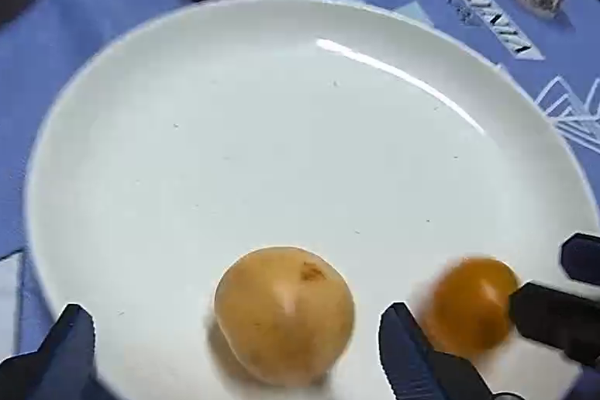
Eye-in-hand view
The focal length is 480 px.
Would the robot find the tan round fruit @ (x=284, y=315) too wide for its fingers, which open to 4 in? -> no
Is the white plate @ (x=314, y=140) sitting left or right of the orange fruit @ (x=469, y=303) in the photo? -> left
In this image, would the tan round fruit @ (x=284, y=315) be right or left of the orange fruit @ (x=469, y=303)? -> left
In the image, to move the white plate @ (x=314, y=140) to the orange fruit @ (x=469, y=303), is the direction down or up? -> down
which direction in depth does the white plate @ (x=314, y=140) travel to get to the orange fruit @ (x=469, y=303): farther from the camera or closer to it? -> closer
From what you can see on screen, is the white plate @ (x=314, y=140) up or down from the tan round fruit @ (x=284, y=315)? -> up
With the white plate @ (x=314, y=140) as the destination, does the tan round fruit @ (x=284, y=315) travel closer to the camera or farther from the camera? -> farther
